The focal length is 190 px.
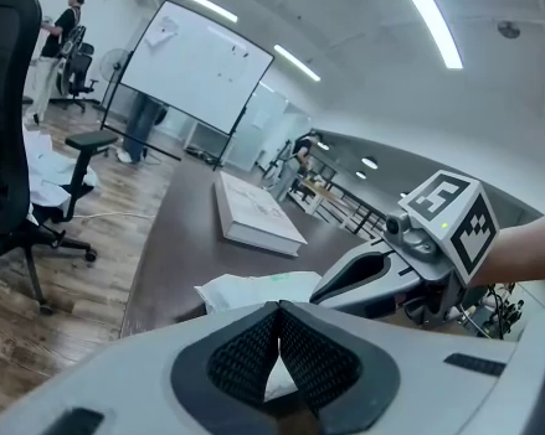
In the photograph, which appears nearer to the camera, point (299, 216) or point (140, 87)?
point (299, 216)

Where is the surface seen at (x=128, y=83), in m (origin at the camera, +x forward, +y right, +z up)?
(1.239, -1.334, 1.227)

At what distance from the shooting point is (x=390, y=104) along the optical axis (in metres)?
3.034

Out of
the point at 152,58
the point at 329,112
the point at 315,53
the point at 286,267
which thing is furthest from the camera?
the point at 329,112

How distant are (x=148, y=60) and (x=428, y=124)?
3906 millimetres

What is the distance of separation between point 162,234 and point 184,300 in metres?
0.103

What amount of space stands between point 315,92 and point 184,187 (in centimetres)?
554.1

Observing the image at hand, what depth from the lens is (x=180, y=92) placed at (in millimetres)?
1423

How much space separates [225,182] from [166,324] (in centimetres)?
35.5

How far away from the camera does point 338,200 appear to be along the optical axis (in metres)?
3.004

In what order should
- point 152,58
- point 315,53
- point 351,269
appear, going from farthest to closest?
point 315,53, point 152,58, point 351,269

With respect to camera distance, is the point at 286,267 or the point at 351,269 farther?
the point at 286,267

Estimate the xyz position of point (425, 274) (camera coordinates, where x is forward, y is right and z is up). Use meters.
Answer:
(0.127, 0.126, -0.048)

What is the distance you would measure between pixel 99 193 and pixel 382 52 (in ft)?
15.837

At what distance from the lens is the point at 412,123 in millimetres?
2611

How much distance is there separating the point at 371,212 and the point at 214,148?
3.870 m

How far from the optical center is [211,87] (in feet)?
4.831

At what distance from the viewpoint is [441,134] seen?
2.184 metres

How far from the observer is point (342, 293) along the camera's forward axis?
167mm

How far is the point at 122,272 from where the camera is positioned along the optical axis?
0.853m

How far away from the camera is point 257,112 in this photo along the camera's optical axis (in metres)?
4.452

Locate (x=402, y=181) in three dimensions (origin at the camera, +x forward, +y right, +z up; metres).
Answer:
(4.576, 3.639, 0.979)

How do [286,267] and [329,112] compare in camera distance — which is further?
[329,112]
